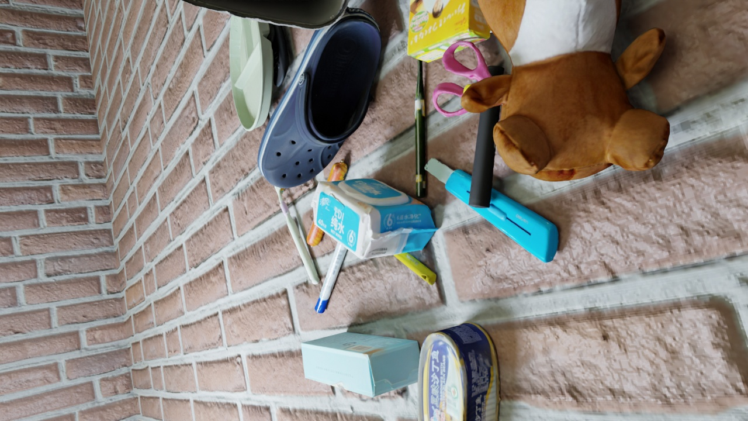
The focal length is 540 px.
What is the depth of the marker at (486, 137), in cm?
50.0
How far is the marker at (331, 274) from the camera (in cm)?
77.9
